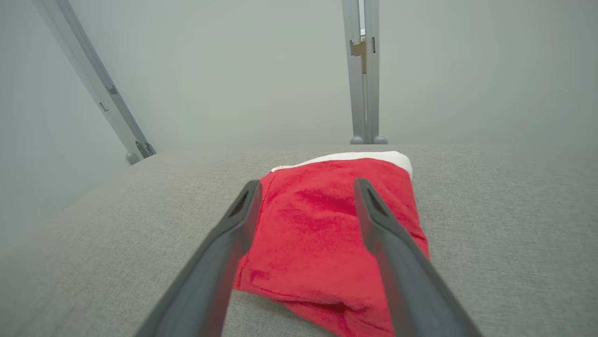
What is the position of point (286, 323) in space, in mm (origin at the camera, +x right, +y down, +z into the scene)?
(-10, 124, 181)

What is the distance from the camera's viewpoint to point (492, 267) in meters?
0.184

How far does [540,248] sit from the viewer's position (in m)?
0.188

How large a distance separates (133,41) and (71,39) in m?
0.229

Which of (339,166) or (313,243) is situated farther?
(339,166)

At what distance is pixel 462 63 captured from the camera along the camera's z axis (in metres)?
0.513

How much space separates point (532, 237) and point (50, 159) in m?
1.165

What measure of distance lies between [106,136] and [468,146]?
45.53 inches

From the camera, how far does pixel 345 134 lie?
71.3 cm

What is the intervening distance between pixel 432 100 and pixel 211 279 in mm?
661

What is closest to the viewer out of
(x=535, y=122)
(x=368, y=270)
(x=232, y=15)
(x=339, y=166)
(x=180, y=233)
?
(x=368, y=270)

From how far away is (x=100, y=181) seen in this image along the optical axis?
0.871m

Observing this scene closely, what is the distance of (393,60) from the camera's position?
1.837ft

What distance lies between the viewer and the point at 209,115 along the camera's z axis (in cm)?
86.4

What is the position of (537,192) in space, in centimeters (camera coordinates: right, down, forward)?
(25.9, 2.6, 24.0)

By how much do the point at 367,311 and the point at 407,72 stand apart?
578mm

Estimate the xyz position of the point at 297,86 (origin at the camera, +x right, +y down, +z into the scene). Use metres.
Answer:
(-0.004, -0.240, 0.683)

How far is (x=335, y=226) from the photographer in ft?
0.641

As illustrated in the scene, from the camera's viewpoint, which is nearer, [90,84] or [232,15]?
[232,15]

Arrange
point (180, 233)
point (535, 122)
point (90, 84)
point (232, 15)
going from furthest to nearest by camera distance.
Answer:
point (90, 84)
point (232, 15)
point (535, 122)
point (180, 233)

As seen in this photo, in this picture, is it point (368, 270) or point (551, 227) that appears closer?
point (368, 270)

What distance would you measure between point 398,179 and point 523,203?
143 mm

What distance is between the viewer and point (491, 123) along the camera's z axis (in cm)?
55.8
